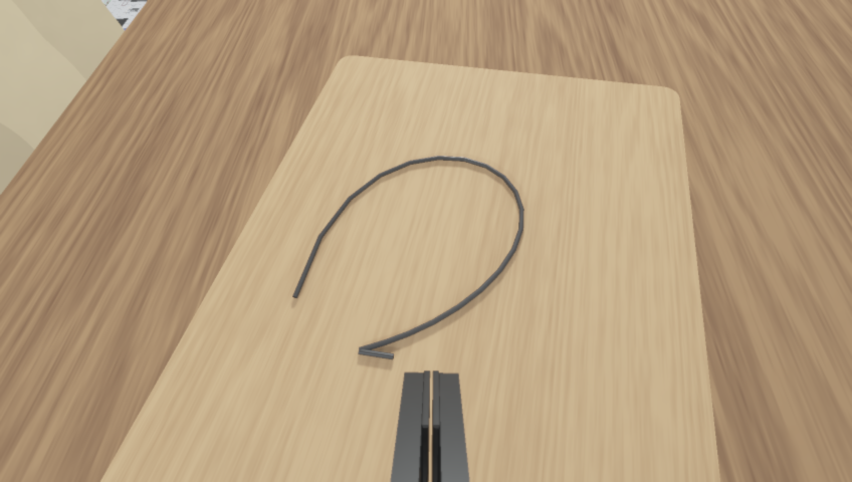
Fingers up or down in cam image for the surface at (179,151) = Up.
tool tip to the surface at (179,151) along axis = 231 mm.
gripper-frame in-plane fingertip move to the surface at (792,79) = Right: 294 mm, up: 116 mm.
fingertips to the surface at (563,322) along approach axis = 115 mm.
